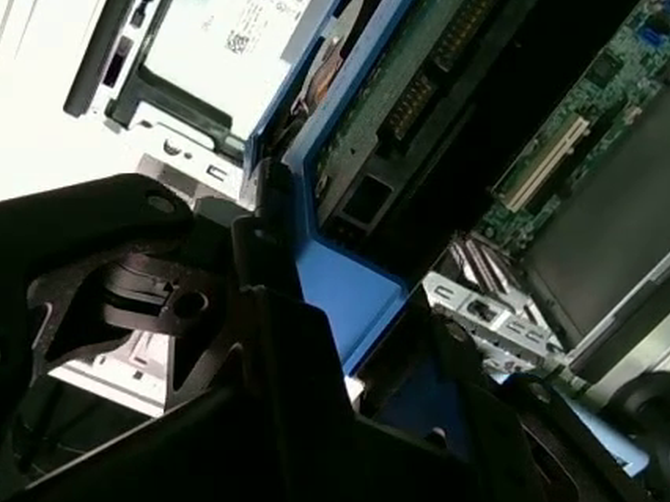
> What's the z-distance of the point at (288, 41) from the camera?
The depth is 12.2 inches.
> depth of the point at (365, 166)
Close to 5.2 inches.
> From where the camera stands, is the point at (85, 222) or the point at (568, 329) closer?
The point at (85, 222) sits closer.
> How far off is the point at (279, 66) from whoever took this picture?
Depth: 12.4 inches.
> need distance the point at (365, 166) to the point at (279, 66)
Straight line: 7.9 inches.
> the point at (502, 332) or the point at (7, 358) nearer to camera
The point at (7, 358) is closest.
